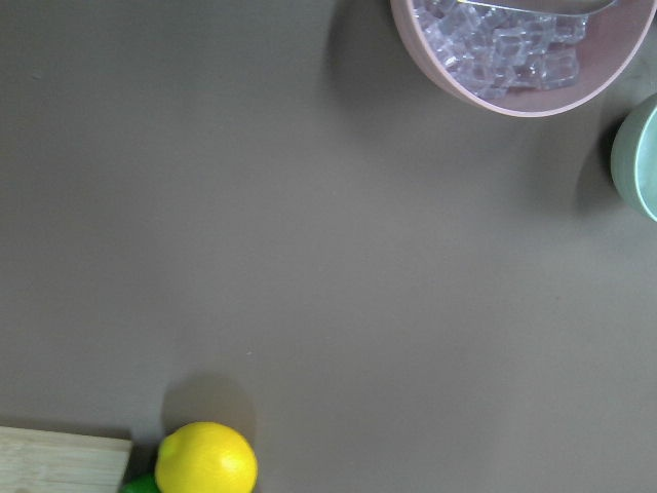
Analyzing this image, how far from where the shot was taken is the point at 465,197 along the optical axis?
1.445 ft

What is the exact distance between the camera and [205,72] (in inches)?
14.15

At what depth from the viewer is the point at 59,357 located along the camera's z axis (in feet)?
1.249

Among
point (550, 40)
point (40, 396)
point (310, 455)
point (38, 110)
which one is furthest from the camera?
point (310, 455)

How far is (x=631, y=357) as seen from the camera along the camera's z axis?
0.543 metres

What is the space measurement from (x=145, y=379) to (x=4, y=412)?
10.9cm

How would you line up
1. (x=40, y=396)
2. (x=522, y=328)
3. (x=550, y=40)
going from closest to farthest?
(x=550, y=40)
(x=40, y=396)
(x=522, y=328)

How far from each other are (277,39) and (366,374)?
307 millimetres

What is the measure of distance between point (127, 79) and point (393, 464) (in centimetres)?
43.4

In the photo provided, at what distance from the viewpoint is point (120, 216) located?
1.206ft

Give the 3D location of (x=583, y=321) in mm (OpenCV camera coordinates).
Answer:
(274, 83, 512)

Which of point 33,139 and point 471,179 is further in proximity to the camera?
point 471,179

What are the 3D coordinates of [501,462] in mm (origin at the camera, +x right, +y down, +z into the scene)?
(191, 243, 529)

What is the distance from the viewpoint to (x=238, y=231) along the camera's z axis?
0.393 m

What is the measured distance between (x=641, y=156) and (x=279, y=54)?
14.57 inches

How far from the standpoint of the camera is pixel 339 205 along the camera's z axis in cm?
41.1

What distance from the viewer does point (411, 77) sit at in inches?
15.78

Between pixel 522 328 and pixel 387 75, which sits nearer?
pixel 387 75

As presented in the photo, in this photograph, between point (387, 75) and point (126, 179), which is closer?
point (126, 179)

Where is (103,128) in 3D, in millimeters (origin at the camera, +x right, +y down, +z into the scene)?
(-168, -86, 351)

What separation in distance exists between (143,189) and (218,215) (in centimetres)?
6.0

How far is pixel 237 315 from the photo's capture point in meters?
0.410

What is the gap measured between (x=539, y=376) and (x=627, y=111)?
0.936ft
